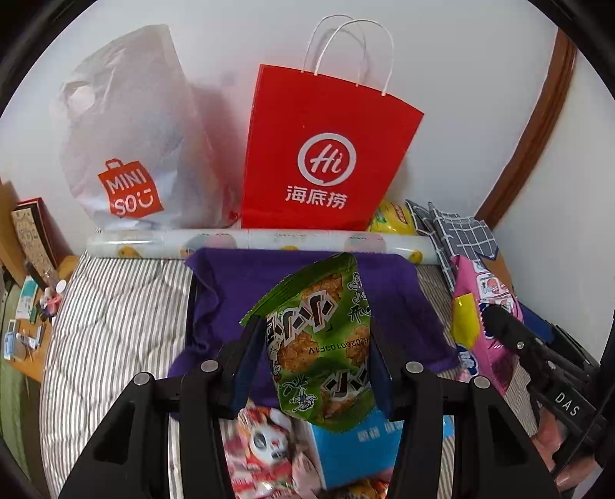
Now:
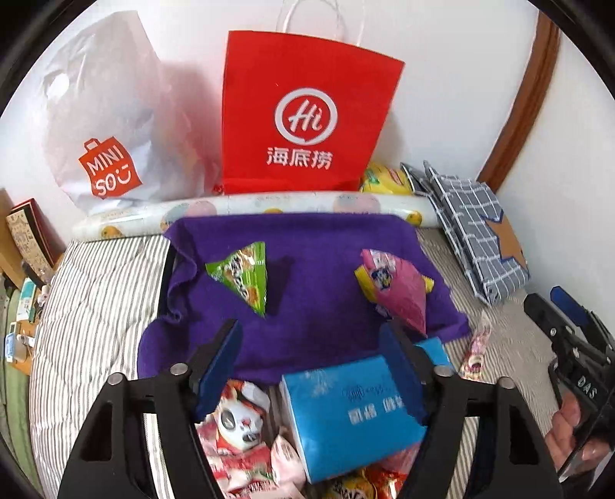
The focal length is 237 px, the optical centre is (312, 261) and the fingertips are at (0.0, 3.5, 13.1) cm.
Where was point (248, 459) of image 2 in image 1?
[274, 473]
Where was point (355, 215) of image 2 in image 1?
[363, 254]
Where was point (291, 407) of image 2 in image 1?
[312, 429]
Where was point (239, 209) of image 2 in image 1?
[258, 244]
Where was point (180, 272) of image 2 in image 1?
[203, 302]
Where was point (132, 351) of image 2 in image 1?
[155, 374]
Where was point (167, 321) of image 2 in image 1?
[195, 352]
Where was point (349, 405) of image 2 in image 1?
[358, 427]
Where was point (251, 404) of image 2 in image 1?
[278, 427]
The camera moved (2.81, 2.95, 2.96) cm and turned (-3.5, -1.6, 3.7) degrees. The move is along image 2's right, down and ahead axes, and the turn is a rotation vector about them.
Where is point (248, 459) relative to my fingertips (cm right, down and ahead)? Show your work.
In image 1: (274, 473)
Lens distortion: too large to triangulate
Depth ≈ 11.8 cm
Right of the camera ≈ -4.4 cm
Down from the camera ≈ 14.0 cm
From the fingertips = (right, down, depth) − fingertips = (-4.4, 14.0, 11.8) − (0.0, 3.5, 13.1) = (-4.4, 10.5, -1.3) cm
Between the fingers? no
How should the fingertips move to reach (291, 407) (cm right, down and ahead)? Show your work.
In image 1: (312, 429)
Lens distortion: too large to triangulate
Depth ≈ 14.3 cm
Right of the camera ≈ -1.4 cm
Down from the camera ≈ 10.3 cm
From the fingertips = (right, down, depth) − fingertips = (-1.4, 10.3, 14.3) − (0.0, 3.5, 13.1) = (-1.4, 6.8, 1.2) cm
Between the fingers? no
